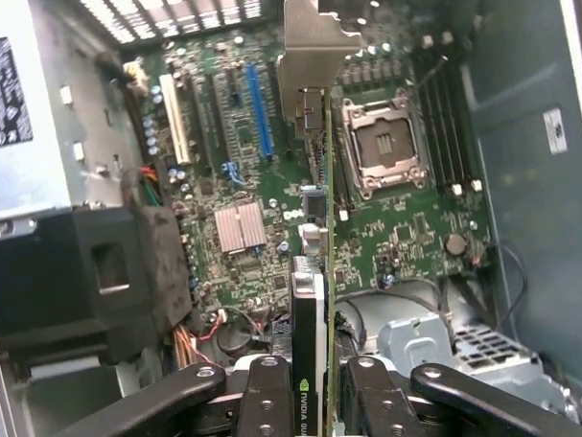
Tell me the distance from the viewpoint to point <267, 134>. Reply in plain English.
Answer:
From where the picture was taken, point <267, 134> is about 36.5cm away.
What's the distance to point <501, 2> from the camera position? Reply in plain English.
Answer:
Relative to the camera, point <501, 2> sits at a depth of 30.3cm.
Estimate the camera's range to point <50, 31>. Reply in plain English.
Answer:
The image puts point <50, 31> at a depth of 25.0cm.
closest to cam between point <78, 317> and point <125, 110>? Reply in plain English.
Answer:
Of point <125, 110> and point <78, 317>, the one nearer the lens is point <78, 317>.
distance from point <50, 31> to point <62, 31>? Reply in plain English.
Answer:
A straight line from point <50, 31> to point <62, 31> would be 1.8cm long.
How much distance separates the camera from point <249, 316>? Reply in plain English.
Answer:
Point <249, 316> is at a depth of 37.4cm.
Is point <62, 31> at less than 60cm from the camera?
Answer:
Yes
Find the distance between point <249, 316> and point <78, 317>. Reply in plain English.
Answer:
The real-world distance between point <249, 316> and point <78, 317> is approximately 17.4cm.
